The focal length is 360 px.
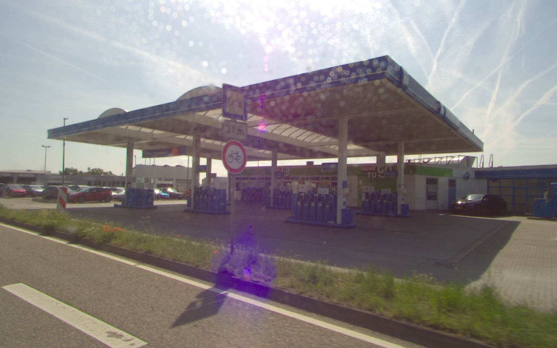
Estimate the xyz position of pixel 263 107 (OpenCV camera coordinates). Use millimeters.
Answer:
(-678, -2824, 15616)

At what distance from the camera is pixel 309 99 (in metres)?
14.3

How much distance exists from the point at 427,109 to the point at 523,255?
6.81m

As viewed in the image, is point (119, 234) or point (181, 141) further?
point (181, 141)

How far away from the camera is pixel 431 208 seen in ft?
102

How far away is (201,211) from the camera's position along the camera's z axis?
21857 mm

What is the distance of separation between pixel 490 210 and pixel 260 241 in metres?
24.7

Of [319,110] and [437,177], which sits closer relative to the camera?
[319,110]

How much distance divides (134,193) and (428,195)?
2406 centimetres

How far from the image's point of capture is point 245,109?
22.3 feet

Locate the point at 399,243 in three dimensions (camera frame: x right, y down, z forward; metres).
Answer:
(4.04, 2.24, 12.30)

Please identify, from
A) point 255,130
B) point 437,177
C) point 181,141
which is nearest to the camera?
point 255,130

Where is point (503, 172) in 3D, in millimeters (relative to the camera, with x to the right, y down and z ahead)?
(19220, -117, 32117)

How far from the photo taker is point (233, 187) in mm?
42218

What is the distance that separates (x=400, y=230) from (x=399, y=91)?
6.55 meters

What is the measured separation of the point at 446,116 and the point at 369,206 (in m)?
9.27

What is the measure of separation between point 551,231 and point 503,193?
1563 cm

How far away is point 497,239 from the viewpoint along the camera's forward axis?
565 inches

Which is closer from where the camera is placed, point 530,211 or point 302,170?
point 530,211

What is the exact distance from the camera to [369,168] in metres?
32.4

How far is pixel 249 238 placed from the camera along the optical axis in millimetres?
11988

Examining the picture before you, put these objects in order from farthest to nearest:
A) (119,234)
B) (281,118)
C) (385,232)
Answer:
(281,118) → (385,232) → (119,234)

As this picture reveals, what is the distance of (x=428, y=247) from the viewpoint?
11621 millimetres
